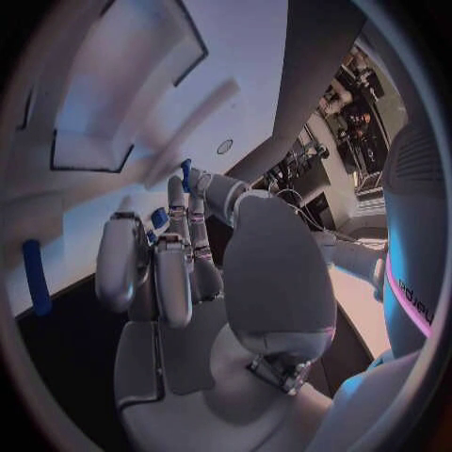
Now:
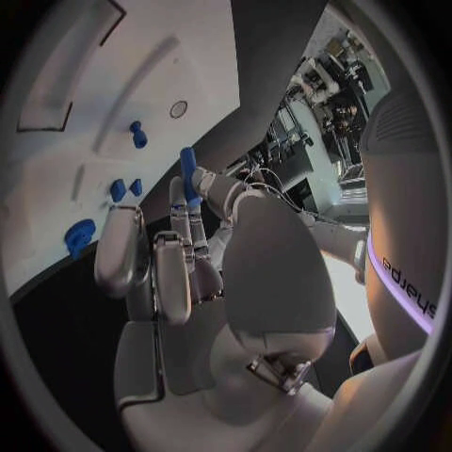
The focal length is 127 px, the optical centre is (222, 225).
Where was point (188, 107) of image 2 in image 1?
[233, 144]
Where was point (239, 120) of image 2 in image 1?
[268, 147]
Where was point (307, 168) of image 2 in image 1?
[324, 181]
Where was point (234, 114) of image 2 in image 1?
[266, 142]
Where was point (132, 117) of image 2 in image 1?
[184, 154]
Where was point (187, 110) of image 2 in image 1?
[231, 146]
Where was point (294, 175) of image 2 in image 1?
[311, 190]
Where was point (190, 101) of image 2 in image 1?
[235, 138]
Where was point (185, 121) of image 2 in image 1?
[228, 156]
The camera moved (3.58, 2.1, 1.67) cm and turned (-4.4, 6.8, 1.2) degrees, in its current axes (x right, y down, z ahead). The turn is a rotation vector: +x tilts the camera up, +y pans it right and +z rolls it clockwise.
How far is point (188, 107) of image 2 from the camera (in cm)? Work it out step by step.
In image 1: (233, 144)
Lens distortion: too large to triangulate
Depth by eye ≈ 13.0 cm
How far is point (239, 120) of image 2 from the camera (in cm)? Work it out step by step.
In image 1: (268, 147)
Lens distortion: too large to triangulate
Depth by eye ≈ 25.0 cm
